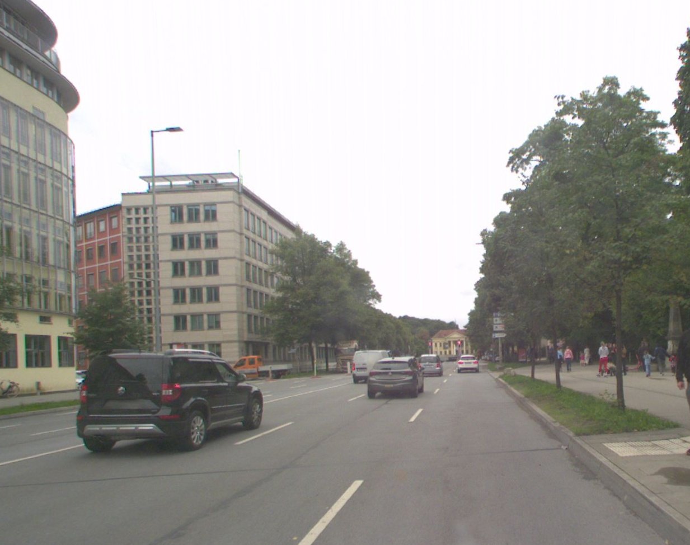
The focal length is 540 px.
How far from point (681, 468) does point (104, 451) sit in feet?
28.8

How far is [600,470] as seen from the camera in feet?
19.3

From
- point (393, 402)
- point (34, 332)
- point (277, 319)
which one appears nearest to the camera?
point (393, 402)

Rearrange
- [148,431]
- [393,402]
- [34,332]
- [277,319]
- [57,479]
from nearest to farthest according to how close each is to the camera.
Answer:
[57,479], [148,431], [393,402], [34,332], [277,319]

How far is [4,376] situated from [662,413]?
35.0m

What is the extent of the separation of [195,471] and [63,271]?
3561cm

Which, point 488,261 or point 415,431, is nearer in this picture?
point 415,431

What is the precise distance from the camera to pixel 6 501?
6555mm

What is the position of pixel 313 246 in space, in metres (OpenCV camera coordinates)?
(-2.88, -2.72, 65.43)

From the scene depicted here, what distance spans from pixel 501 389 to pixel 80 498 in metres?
16.7

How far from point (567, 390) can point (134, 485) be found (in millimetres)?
11863

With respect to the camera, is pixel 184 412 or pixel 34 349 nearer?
pixel 184 412

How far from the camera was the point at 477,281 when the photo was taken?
67429 mm

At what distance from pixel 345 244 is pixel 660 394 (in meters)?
69.1

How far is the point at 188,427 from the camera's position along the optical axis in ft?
30.4

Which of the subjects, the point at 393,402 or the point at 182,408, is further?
the point at 393,402

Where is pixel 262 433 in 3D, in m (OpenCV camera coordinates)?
(-1.51, 3.12, 10.86)

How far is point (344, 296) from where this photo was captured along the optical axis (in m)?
63.4

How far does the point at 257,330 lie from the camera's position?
68.8 m

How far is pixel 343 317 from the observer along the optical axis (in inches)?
2657

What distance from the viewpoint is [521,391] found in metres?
17.0

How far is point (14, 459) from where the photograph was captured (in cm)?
930

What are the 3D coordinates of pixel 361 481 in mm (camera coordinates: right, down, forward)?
(212, 2448, 6304)
